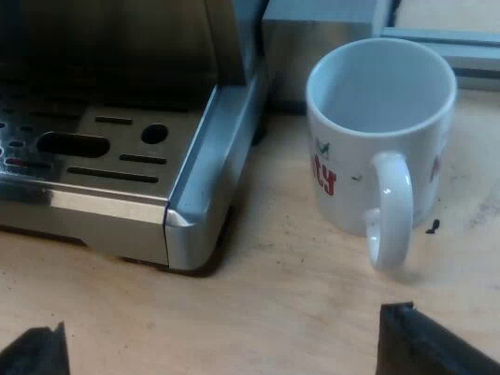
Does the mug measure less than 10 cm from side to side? yes
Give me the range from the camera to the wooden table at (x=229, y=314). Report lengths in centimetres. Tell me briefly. The camera is 36.5 cm from the wooden table.
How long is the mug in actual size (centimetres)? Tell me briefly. About 12.3 cm.
